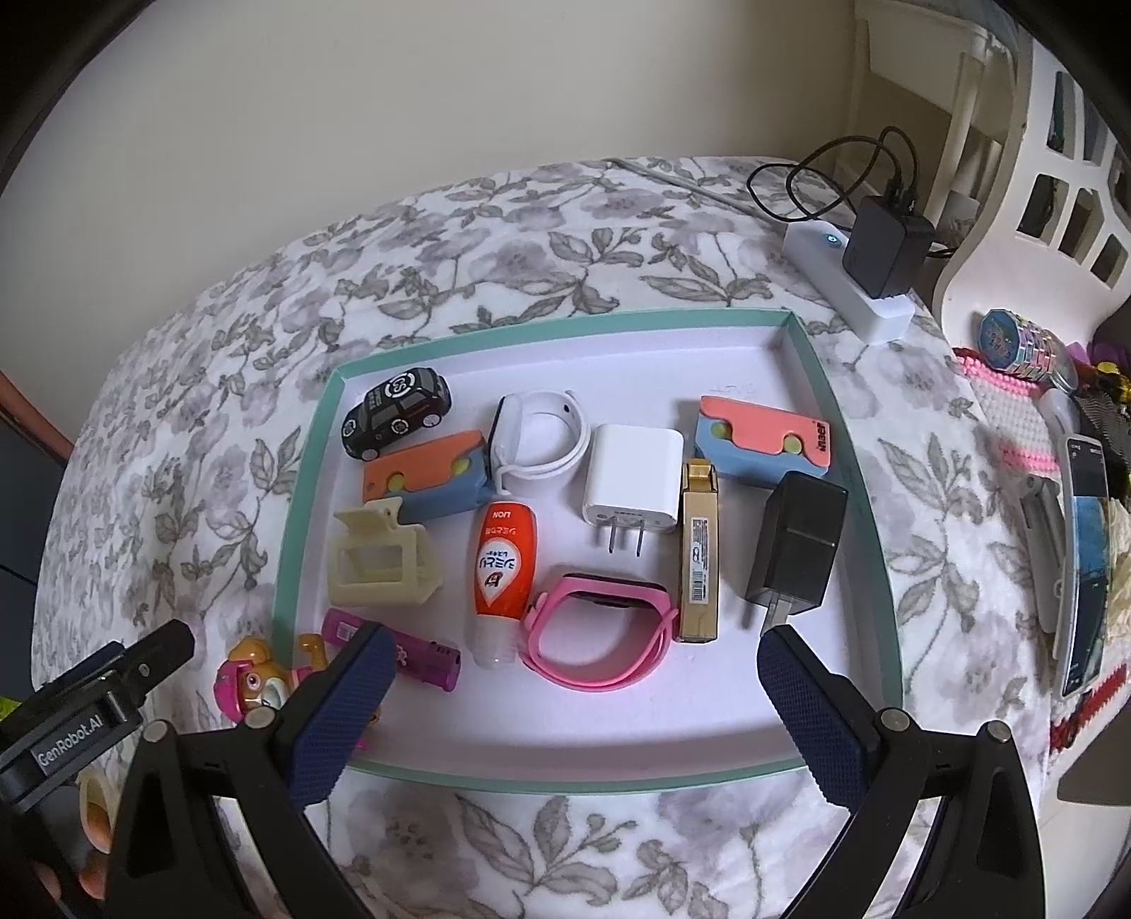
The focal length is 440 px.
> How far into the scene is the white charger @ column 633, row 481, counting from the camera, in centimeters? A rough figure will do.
19 centimeters
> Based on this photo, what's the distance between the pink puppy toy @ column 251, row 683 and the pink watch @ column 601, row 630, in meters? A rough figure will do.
0.16 meters
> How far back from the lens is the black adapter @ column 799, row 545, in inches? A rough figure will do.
6 inches
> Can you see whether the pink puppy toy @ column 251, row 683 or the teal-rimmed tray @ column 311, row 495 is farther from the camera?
The teal-rimmed tray
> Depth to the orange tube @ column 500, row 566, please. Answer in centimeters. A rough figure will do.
19 centimeters
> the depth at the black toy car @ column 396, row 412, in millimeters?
232 millimeters
